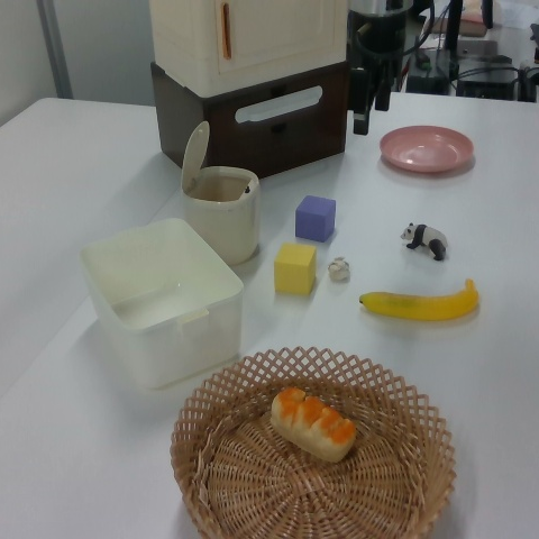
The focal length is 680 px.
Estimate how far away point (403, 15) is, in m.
0.938
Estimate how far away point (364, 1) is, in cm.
90.3
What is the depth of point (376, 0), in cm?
89.5
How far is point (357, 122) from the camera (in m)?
0.992
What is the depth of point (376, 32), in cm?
92.5
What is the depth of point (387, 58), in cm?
99.7
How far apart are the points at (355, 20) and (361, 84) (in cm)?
8.7
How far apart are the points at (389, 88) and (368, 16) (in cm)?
15.1
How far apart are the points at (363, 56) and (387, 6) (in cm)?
7.6
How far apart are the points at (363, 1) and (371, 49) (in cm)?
6.7
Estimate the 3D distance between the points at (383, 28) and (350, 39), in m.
0.054
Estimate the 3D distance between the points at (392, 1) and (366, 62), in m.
0.088
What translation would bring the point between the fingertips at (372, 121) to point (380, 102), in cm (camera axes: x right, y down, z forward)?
1.8, -3.5, 2.4
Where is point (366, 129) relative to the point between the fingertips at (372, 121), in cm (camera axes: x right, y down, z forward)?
-1.8, 2.1, -4.3
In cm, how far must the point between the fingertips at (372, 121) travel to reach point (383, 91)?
5.4
